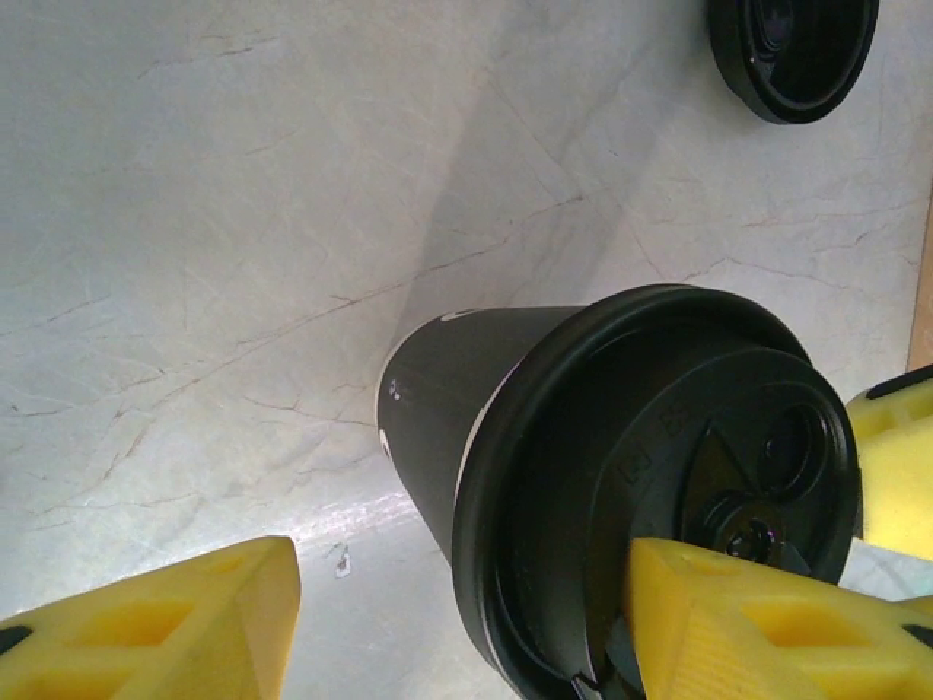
From the camera's view, does putting your hand on the right side of the loose black lid and pushing move the loose black lid toward the coffee?
1) yes
2) no

1) yes

Which would a lidar pulse from the camera bounce back from sooner: the loose black lid or the coffee?
1) the coffee
2) the loose black lid

1) the coffee

To lose sight of the loose black lid as quickly as possible by panning, which way should the camera go, right or left?
1) left
2) right

1) left

If a cord tied at the lens exactly reached the loose black lid, would it be too short for the coffee?
1) no
2) yes

1) no

